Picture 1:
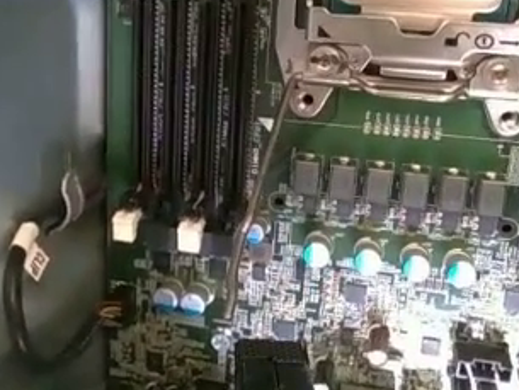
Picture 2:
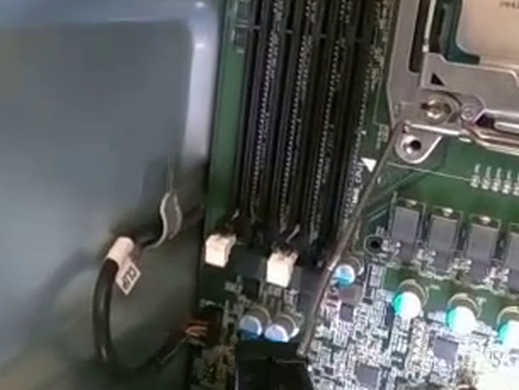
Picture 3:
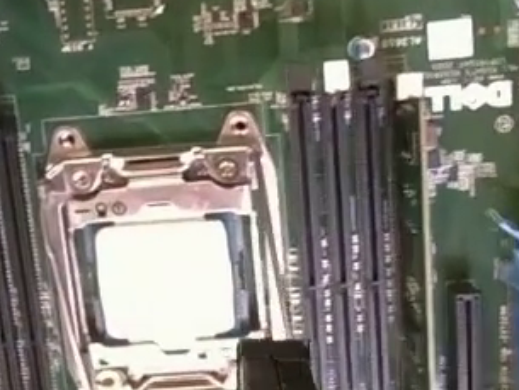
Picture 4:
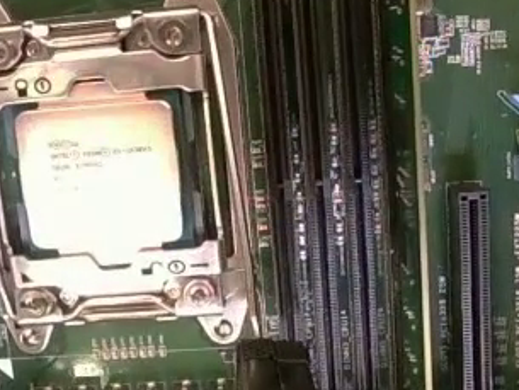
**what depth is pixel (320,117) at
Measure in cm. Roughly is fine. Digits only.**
18

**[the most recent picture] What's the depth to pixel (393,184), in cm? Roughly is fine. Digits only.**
17

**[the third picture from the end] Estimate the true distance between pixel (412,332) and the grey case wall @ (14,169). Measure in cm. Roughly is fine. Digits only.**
13

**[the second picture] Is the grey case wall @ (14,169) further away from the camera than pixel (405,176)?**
no

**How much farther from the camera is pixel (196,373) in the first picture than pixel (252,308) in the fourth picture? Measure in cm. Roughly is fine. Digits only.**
4

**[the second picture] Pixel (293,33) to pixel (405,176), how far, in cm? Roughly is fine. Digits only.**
5

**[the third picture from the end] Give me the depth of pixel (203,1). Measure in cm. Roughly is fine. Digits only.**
20

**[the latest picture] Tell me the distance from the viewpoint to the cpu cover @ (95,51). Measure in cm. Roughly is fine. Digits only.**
17

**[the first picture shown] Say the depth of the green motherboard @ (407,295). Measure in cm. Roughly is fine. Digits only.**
21

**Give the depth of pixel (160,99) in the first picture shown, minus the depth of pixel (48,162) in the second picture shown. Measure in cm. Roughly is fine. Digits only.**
5

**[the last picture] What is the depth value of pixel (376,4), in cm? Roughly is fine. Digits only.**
17

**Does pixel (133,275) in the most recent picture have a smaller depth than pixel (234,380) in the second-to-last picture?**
yes

